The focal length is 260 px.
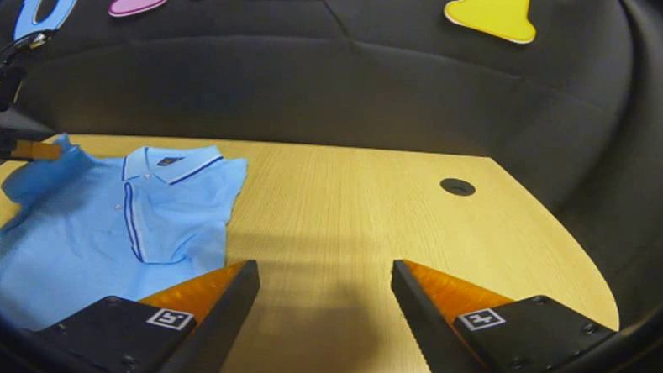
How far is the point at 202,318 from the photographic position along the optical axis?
0.252 ft

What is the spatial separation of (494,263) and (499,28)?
0.399 metres

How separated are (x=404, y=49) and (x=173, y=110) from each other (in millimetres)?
436

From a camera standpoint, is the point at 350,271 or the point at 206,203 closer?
the point at 350,271

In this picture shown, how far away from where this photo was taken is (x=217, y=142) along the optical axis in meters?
0.443

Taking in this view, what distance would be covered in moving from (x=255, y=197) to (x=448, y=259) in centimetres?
23.5

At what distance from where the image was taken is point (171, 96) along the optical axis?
1.233ft

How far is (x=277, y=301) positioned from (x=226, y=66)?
38.4 centimetres

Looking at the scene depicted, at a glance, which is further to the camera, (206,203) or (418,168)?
(418,168)

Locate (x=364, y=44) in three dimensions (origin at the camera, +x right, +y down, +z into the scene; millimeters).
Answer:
(51, -238, 320)

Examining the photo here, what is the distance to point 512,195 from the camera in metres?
0.342

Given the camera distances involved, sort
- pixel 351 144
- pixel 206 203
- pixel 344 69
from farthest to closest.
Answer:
pixel 351 144 > pixel 344 69 > pixel 206 203

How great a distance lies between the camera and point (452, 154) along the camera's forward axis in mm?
470

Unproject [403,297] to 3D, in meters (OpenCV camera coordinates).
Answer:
(0.040, 0.069, 0.122)

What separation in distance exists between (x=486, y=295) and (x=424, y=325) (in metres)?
0.035

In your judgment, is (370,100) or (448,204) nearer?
(448,204)

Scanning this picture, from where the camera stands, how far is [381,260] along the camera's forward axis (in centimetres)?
22.7

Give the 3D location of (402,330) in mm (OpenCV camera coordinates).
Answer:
(55, 126, 157)

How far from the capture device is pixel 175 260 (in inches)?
7.60

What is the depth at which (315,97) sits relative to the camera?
0.397 metres

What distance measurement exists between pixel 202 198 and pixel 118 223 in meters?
0.122

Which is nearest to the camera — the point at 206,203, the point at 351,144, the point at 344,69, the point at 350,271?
the point at 350,271

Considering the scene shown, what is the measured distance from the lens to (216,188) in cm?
30.2
